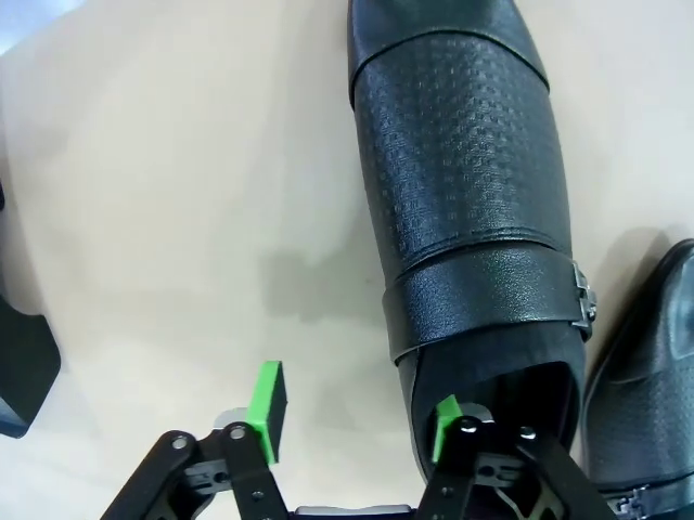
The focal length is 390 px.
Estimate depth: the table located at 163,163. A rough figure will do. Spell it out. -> seven inches
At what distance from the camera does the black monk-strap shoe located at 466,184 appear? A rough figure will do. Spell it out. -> four inches
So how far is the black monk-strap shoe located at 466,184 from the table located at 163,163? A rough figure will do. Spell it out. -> six inches
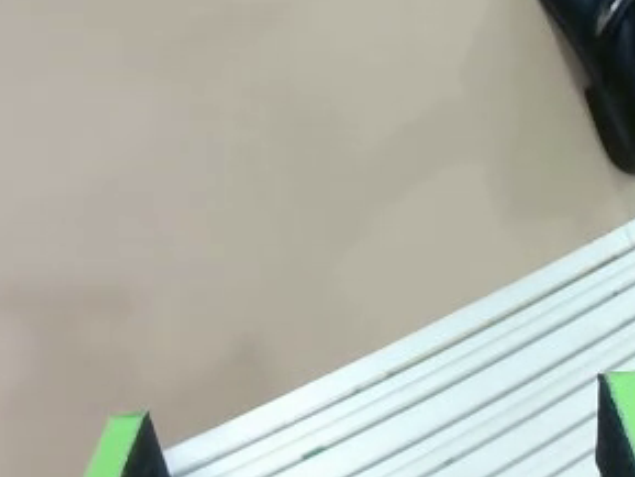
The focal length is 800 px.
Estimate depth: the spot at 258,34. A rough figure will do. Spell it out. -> nineteen inches
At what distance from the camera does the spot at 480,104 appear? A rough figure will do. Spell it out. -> twenty-one inches
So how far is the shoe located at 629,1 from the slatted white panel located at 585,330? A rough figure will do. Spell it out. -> thirteen inches
